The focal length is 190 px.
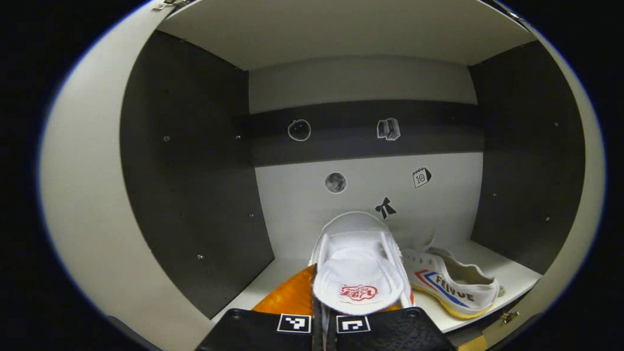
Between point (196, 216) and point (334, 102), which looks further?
point (334, 102)

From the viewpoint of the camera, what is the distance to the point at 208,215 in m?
0.203

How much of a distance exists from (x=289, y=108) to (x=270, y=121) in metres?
0.038

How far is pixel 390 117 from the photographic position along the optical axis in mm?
263

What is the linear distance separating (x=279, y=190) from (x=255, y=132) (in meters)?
0.114

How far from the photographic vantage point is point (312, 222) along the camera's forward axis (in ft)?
1.033

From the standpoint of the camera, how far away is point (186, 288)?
0.452 feet

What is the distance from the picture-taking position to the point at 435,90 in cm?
24.2

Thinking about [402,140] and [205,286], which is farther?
[402,140]

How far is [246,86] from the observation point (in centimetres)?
27.4

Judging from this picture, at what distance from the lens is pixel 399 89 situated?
0.251 metres

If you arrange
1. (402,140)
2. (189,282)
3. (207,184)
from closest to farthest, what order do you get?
(189,282) < (207,184) < (402,140)

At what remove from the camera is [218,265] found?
20.0 cm

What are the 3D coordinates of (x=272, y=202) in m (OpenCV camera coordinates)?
(-0.069, 0.051, 0.318)

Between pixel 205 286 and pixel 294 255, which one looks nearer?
pixel 205 286

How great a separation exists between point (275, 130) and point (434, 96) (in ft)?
0.888

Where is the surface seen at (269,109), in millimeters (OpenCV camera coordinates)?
(-69, -117, 281)

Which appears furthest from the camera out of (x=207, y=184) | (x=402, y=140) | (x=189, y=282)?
(x=402, y=140)

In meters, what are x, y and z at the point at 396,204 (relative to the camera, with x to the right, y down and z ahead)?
(0.140, 0.054, 0.291)

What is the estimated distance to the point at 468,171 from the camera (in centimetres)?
26.3

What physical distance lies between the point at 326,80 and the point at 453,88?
0.226 m

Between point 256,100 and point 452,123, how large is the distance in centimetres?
33.2

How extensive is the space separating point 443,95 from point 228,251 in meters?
0.435
